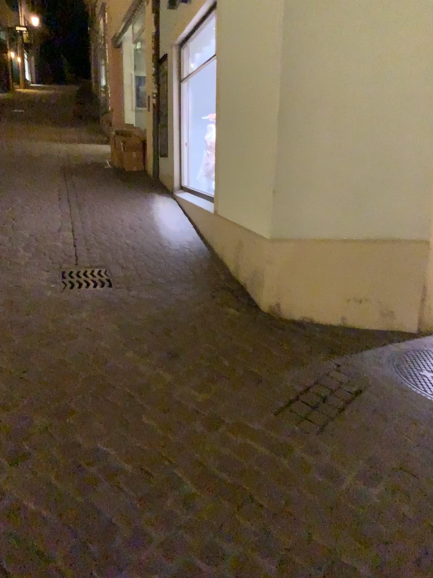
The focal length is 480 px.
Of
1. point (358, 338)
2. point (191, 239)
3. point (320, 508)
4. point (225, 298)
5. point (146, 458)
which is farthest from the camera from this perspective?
point (191, 239)

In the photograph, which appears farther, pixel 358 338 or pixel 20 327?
pixel 358 338

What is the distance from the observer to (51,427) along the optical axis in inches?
77.1

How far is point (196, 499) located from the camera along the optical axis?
167 centimetres

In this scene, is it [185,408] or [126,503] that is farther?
[185,408]

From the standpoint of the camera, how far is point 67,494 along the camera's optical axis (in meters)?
1.63

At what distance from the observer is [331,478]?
1.82 metres

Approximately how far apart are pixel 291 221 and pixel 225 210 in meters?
1.13

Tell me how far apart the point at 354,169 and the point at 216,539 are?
89.3 inches

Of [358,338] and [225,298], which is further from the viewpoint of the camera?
[225,298]

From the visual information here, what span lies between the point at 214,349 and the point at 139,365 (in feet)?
1.49

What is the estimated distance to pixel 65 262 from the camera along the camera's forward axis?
3.99 m

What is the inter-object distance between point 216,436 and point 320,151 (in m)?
1.84

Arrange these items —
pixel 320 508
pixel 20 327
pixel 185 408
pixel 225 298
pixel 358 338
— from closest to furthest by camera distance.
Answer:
pixel 320 508 < pixel 185 408 < pixel 20 327 < pixel 358 338 < pixel 225 298

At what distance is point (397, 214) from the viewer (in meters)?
3.06

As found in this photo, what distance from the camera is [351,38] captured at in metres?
2.80

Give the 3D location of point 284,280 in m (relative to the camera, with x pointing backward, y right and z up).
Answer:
(-3.16, 0.45, 0.02)

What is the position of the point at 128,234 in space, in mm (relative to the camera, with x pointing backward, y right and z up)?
(-4844, -881, 483)

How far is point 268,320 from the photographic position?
3115mm

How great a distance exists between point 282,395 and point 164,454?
71cm

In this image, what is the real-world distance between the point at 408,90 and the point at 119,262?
249 cm

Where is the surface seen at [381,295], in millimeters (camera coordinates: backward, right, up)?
(-3176, 1098, -87)

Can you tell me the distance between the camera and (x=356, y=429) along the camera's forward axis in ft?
7.00
